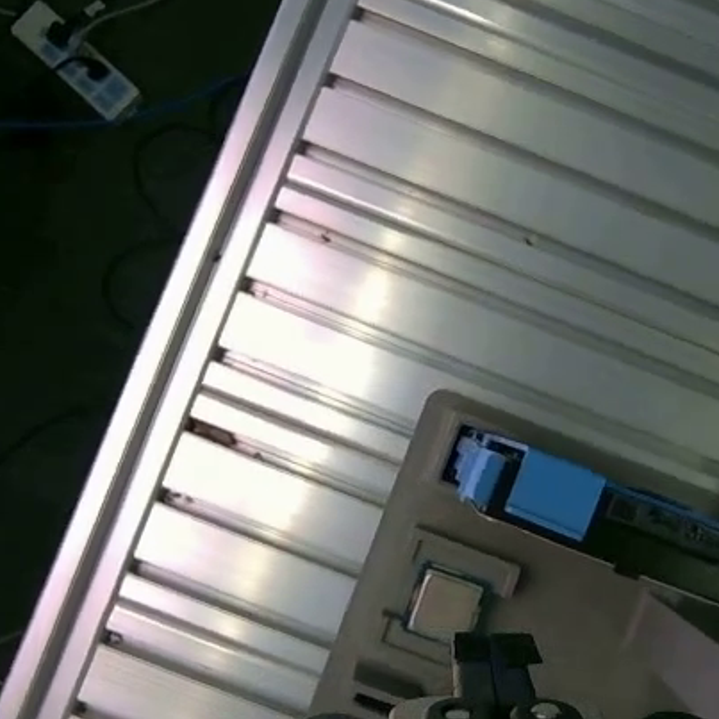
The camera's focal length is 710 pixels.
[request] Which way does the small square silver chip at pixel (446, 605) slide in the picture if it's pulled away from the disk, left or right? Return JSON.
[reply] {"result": "left"}
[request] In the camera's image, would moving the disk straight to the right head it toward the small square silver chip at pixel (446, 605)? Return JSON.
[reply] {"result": "no"}
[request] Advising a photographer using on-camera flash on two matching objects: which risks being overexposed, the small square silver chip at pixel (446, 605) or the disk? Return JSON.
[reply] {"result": "the disk"}
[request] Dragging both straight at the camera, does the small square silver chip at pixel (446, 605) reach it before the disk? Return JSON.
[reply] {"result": "no"}
